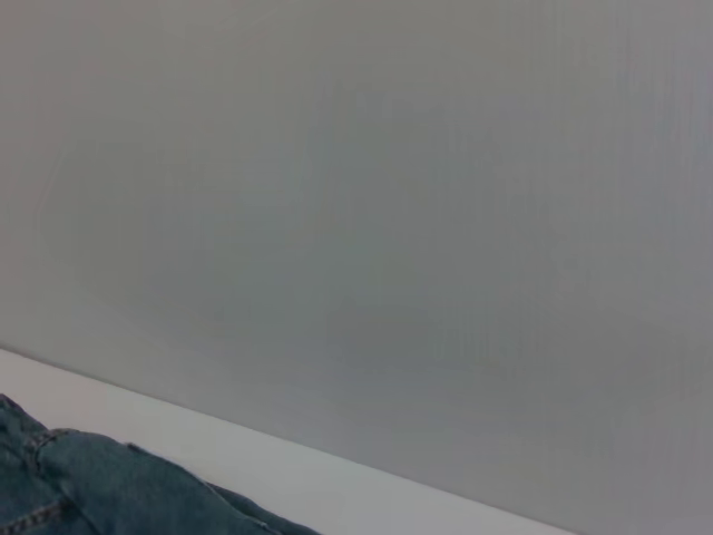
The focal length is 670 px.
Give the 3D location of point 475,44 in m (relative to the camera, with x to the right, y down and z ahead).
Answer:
(0.052, -0.105, 0.316)

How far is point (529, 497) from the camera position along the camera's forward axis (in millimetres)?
378

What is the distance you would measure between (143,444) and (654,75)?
1.257ft

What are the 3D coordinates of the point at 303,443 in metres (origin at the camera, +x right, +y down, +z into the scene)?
(-0.041, 0.117, 0.455)

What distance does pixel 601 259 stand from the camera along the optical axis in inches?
12.47

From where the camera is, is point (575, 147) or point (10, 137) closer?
point (575, 147)

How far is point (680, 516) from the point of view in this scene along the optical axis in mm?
337

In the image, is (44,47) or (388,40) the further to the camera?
(44,47)

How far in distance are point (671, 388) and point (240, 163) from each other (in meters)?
0.267

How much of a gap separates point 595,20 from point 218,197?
0.245 metres

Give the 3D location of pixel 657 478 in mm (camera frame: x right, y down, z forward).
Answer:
(145, 104, 337)

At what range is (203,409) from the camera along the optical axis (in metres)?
0.504

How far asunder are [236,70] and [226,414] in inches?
9.58

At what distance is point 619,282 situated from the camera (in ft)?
1.037

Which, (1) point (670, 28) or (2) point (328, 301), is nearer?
(1) point (670, 28)

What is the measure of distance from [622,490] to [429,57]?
0.786 feet

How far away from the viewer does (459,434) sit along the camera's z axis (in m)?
0.391

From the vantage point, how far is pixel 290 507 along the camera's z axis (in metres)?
0.391

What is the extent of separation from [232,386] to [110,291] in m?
0.126

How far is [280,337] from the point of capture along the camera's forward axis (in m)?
0.442

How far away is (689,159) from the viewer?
0.285m
